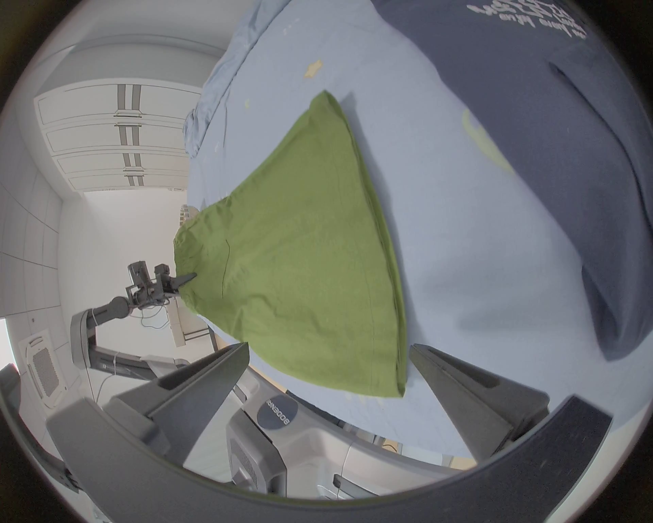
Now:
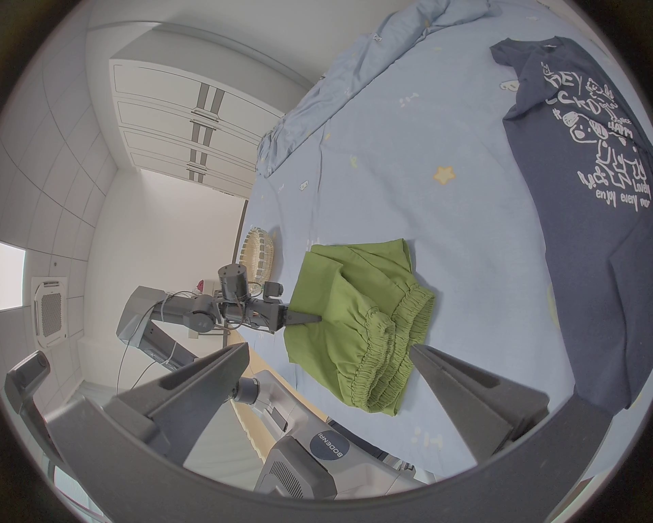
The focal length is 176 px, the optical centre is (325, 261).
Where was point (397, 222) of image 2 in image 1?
[275, 135]
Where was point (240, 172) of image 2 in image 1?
[177, 162]
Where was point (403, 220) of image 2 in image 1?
[280, 130]
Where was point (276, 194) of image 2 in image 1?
[201, 168]
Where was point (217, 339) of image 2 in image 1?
[204, 339]
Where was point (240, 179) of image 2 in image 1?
[179, 169]
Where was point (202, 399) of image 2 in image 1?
on the gripper
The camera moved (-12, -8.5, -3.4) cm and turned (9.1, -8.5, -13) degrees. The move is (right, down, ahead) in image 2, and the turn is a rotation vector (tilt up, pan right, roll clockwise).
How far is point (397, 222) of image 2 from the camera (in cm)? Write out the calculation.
Match in image 1: (275, 135)
Lens distortion: too large to triangulate
Depth ~ 28.1 cm
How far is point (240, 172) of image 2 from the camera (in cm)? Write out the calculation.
Match in image 1: (177, 162)
Lens distortion: too large to triangulate
Depth ~ 174.9 cm
